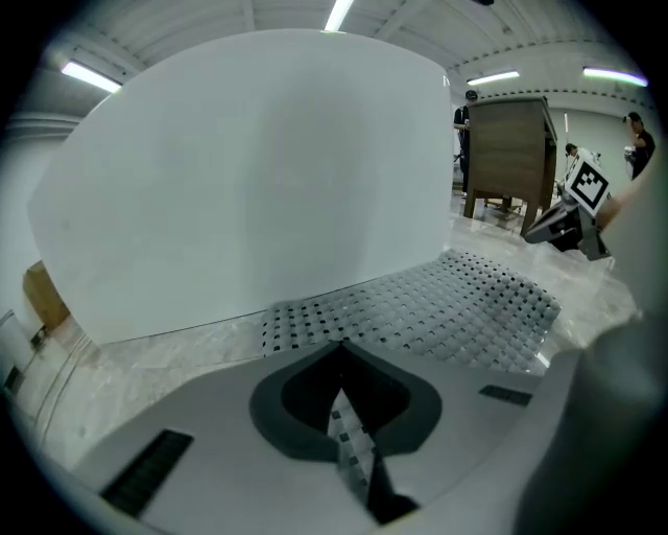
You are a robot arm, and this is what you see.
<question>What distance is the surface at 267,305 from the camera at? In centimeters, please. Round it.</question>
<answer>32 cm</answer>
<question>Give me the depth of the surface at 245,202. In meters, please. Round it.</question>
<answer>0.24 m</answer>
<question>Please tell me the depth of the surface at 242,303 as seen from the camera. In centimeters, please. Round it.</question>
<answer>30 cm</answer>
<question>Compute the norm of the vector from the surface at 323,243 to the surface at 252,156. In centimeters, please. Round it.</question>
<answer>21 cm</answer>
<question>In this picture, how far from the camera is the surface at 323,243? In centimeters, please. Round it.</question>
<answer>31 cm</answer>
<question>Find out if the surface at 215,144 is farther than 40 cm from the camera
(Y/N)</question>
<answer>N</answer>
